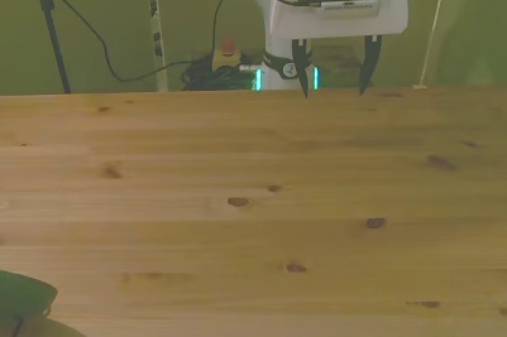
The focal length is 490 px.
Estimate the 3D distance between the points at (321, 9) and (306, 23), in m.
0.028
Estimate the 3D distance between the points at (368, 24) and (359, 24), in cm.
1.3
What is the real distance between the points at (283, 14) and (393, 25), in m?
0.158
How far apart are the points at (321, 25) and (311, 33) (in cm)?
1.8
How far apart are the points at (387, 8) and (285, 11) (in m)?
0.143
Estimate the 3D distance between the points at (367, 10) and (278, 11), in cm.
12.5
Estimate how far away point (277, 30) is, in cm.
71.0
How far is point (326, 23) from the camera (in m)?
0.703
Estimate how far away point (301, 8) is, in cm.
69.7
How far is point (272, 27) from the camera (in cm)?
70.6
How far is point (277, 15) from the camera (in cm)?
69.7
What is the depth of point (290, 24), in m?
0.706
